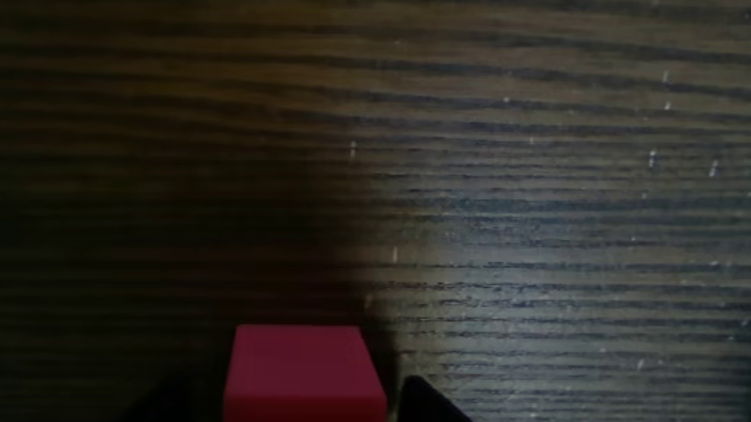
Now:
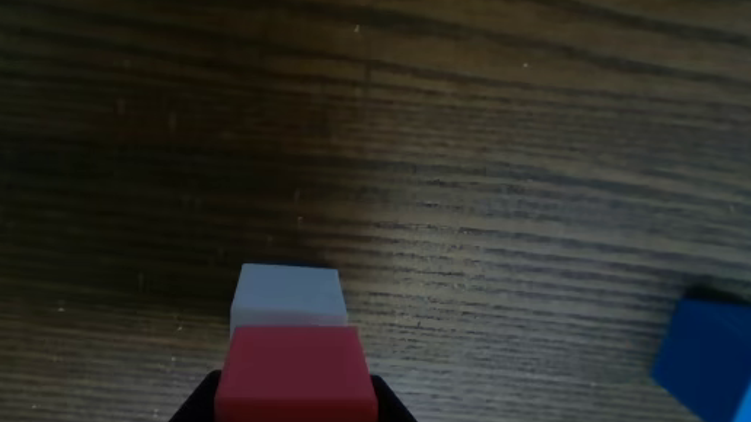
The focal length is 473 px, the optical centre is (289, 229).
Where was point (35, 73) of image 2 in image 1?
[550, 126]
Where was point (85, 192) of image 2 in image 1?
[588, 266]
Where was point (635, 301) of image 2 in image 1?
out of view
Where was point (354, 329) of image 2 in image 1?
moved
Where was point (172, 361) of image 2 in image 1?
out of view
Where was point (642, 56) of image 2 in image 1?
out of view
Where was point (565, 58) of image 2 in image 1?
out of view
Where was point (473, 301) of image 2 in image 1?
out of view
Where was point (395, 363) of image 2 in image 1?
out of view
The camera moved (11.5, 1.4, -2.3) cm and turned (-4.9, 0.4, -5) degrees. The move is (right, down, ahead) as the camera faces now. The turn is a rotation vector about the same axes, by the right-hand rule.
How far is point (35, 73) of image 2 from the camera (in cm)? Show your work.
Same point in image 1: (550, 126)
Lens distortion: small
Without the rotation = (550, 126) rotated by (4.9, -0.4, 5) degrees = (561, 107)
Disparity in x = 561 − 35 = 526 px
Pixels from centre = 561 − 289 = 272 px
Depth = (focal length × move right − pixels from centre × move ahead) ÷ disparity = (473 × 11.5 − 272 × (-2.3)) ÷ 526 = (5439.5 − (-625.6)) ÷ 526 = 6065.1 ÷ 526 = 11.5 cm
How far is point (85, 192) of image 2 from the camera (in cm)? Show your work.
Same point in image 1: (588, 266)
Lens distortion: small
Without the rotation = (588, 266) rotated by (4.9, -0.4, 5) degrees = (579, 251)
Disparity in x = 579 − 85 = 494 px
Pixels from centre = 579 − 289 = 290 px
Depth = (focal length × move right − pixels from centre × move ahead) ÷ disparity = (473 × 11.5 − 290 × (-2.3)) ÷ 494 = (5439.5 − (-667)) ÷ 494 = 6106.5 ÷ 494 = 12.4 cm
